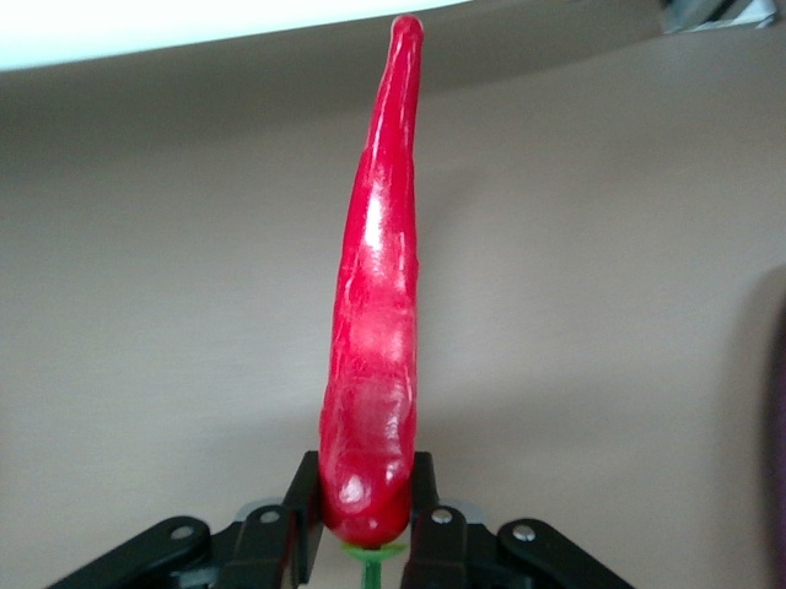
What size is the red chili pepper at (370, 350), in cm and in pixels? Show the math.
True size ≈ 14.6 cm
Opposite edges: (363, 546), (380, 81)
Apparent size = √((380 - 363)² + (546 - 81)²) = 465 px
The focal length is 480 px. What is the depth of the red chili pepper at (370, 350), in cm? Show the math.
Distance from the camera = focal length × true size / apparent size = 480 × 14.6 / 465 = 15.1 cm
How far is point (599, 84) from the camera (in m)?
0.265
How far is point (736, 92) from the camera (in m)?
0.266
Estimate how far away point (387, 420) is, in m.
0.138
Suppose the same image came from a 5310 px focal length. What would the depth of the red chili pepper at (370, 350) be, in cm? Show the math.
Distance from the camera = focal length × true size / apparent size = 5310 × 14.6 / 465 = 166.7 cm
